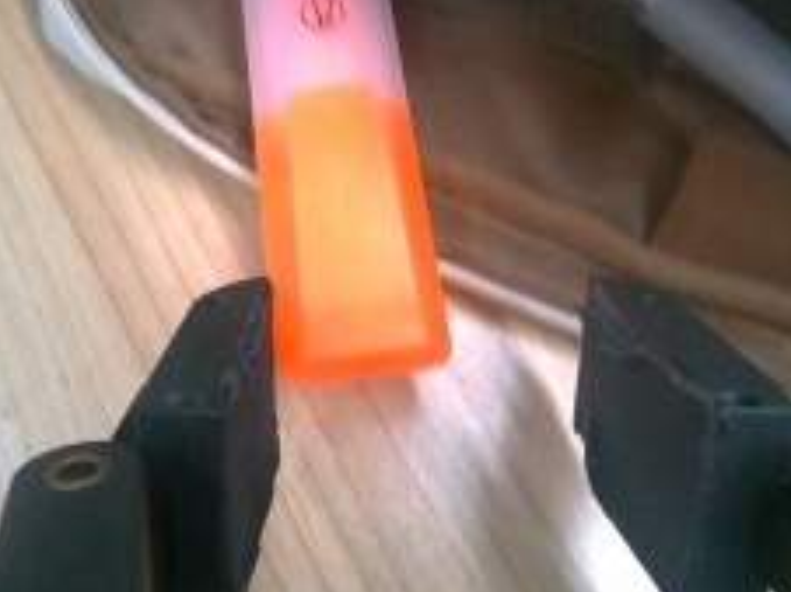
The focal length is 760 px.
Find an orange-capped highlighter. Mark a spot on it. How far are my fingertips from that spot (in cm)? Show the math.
Where the fingertips would meet: at (422, 337), depth ≈ 11.2 cm
Orange-capped highlighter: at (344, 222), depth ≈ 9.4 cm
Forward = object depth - fingertip depth = 9.4 - 11.2 = -1.8 cm
Right of the fingertips ≈ -1.1 cm
Down from the fingertips ≈ -1.5 cm
Total distance = √(forward² + right² + down²) = √((-1.8)² + (-1.1)² + (-1.5)²) = 2.6 cm
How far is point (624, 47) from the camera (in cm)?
13.8
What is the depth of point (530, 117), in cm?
13.4
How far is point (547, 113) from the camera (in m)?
0.134
